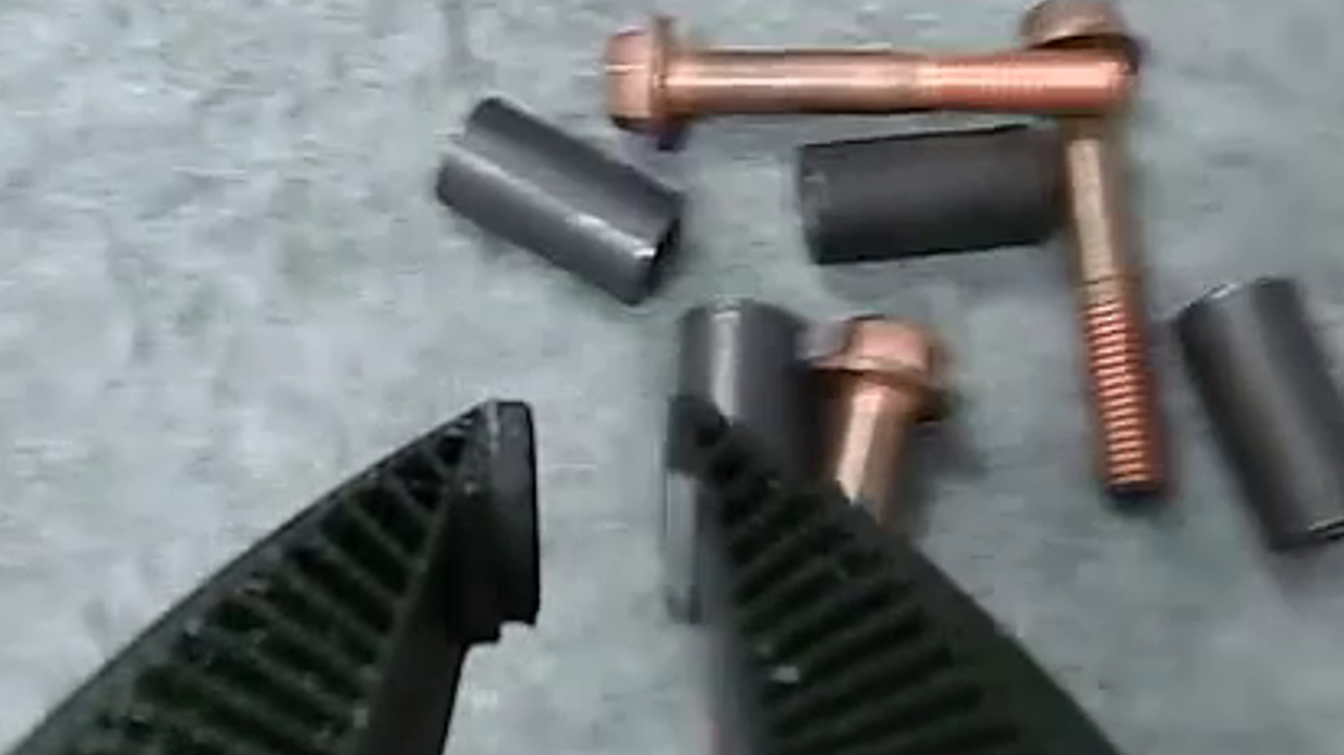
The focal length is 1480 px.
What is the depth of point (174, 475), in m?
0.21
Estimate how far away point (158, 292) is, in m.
0.22
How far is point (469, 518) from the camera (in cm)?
12.0
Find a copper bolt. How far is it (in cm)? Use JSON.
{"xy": [668, 86], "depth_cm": 21.5}
